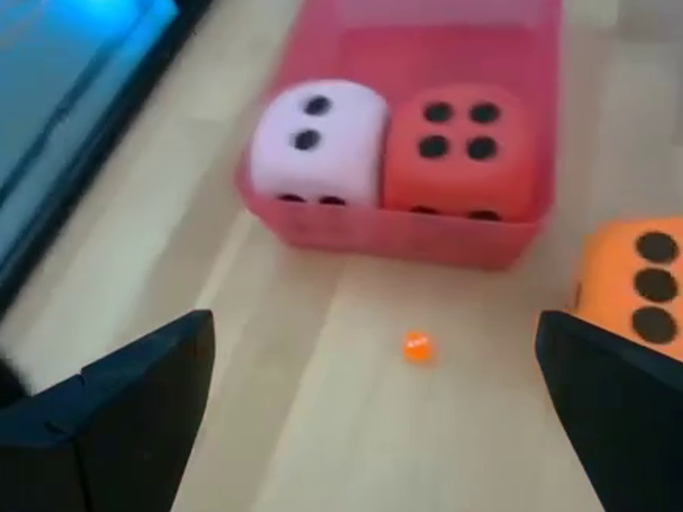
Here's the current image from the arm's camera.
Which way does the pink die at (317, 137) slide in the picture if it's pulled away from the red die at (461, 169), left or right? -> left
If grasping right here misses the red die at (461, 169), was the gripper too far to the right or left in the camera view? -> left
